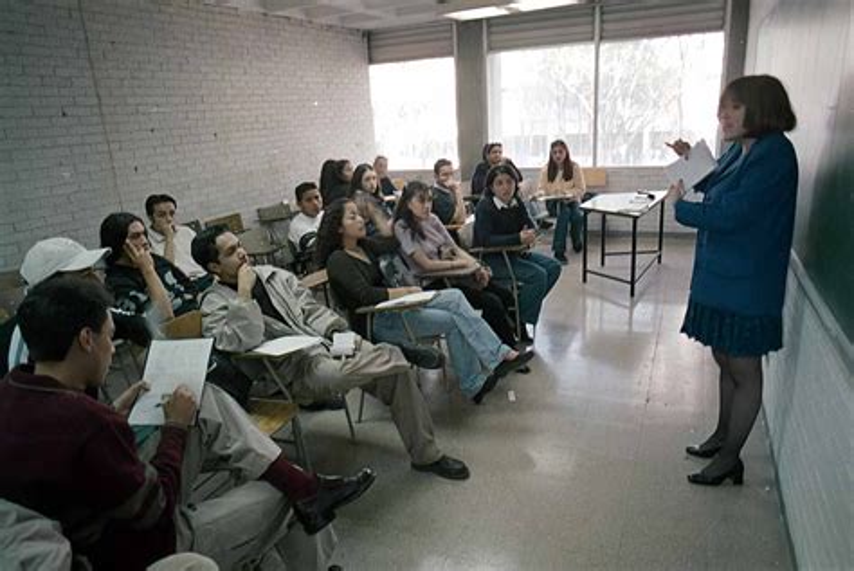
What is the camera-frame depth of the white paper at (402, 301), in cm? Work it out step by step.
Opposite edges: (374, 308), (437, 293)
Real size across the line of sight ≈ 33.1 cm
Size in the image = √((437 − 374)² + (308 − 293)²) = 65 px
Focal length ≈ 580 px
Depth = focal length × real size ÷ size in the image = 580 × 33.1 ÷ 65 = 295.4 cm
